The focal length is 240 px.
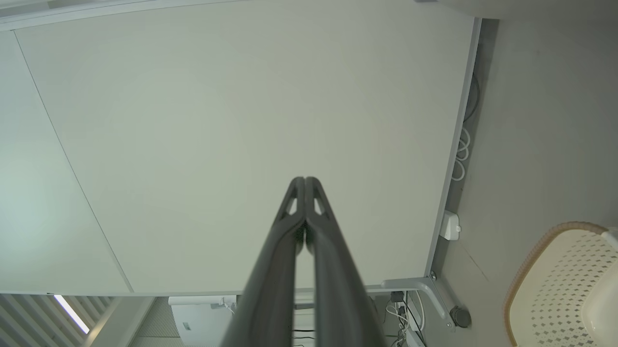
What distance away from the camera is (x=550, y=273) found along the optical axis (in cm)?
37.0

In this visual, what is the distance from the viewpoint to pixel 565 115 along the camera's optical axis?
0.43 meters

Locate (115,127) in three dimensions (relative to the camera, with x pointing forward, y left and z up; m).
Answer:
(0.638, 0.529, 0.122)

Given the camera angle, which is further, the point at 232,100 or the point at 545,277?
the point at 232,100

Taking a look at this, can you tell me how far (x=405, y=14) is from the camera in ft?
1.78

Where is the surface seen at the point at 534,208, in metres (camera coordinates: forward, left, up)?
(0.507, -0.510, -0.083)

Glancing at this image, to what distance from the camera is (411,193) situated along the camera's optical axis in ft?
2.45

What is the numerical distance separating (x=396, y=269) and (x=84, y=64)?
45.39 inches

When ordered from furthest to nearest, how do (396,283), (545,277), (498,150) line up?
(396,283) → (498,150) → (545,277)

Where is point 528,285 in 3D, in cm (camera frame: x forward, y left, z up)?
(38.5, -38.1, -19.6)

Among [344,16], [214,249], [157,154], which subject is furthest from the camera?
[214,249]

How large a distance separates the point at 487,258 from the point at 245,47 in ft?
2.88

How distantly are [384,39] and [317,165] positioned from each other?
0.36 metres

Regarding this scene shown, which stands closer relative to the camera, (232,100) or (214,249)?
(232,100)

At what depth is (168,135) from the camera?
0.65 metres

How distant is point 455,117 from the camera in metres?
0.65

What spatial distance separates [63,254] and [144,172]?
1.789ft

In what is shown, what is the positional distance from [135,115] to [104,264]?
630 mm

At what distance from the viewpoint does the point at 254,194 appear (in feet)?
2.43

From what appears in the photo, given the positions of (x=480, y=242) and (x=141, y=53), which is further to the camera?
(x=480, y=242)

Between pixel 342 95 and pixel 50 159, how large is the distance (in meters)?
0.88

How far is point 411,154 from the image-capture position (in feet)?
2.27

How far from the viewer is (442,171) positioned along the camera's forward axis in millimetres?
717
